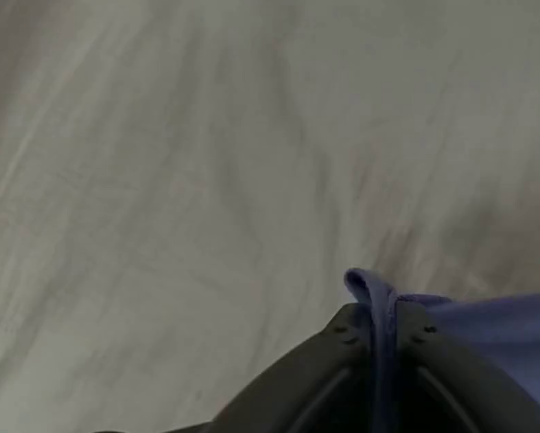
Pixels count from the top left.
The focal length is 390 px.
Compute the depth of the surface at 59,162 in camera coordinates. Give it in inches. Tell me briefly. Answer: Seen from the camera, the surface at 59,162 lies at a depth of 8.3 inches.
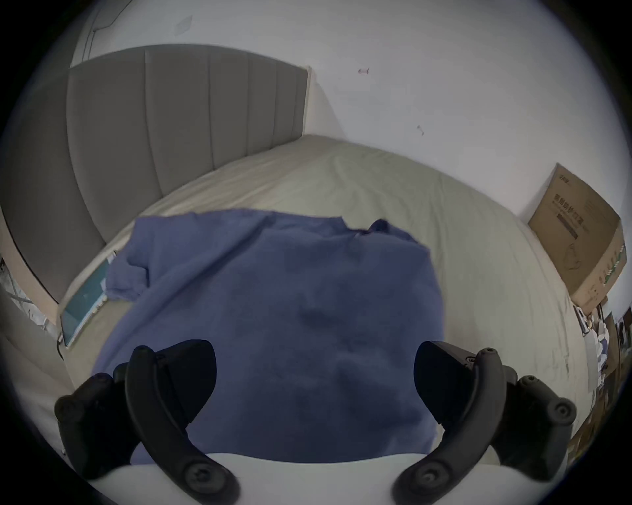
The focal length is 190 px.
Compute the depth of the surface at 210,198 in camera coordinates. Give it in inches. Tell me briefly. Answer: Seen from the camera, the surface at 210,198 lies at a depth of 12.0 inches.
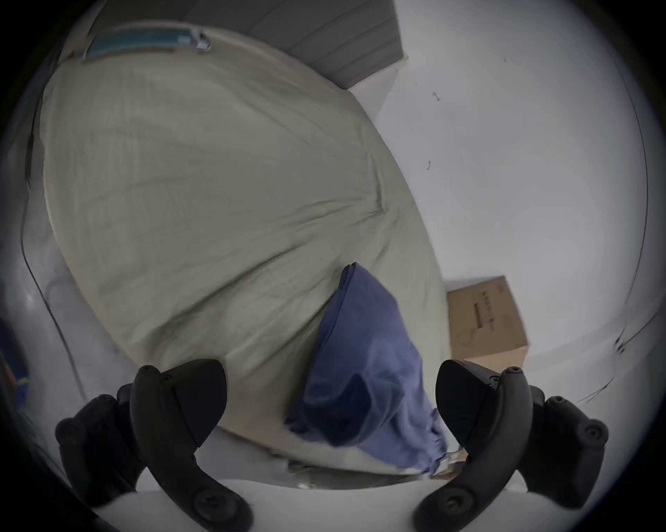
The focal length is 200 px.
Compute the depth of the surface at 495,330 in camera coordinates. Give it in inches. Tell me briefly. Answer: Seen from the camera, the surface at 495,330 lies at a depth of 34.2 inches.
